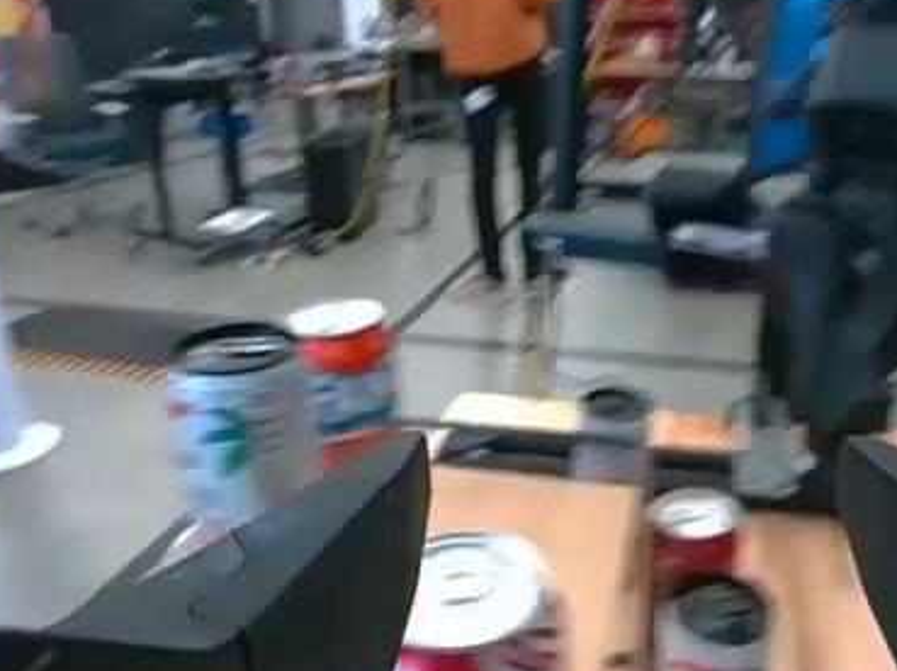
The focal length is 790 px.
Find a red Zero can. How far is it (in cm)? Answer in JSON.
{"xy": [339, 326], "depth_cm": 43.9}
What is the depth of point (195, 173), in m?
5.00
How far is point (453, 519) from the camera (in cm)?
47.3
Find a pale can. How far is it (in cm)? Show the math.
Pixel: (234, 382)
Edges: (178, 438), (310, 413)
Size in the image = √((310 - 178)² + (438 - 413)²) = 134 px
True size ≈ 5.2 cm
Depth = focal length · true size / size in the image = 790 · 5.2 / 134 = 30.7 cm
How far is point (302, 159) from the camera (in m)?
4.36
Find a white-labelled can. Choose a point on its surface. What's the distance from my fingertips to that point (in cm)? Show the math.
Where the fingertips would meet: pixel (636, 468), depth ≈ 11.0 cm
White-labelled can: pixel (715, 616), depth ≈ 38.8 cm
Forward = object depth - fingertip depth = 38.8 - 11.0 = 27.8 cm
Right of the fingertips ≈ 6.5 cm
Down from the fingertips ≈ 12.2 cm
Distance = √(forward² + right² + down²) = √(27.8² + 6.5² + 12.2²) = 31.0 cm
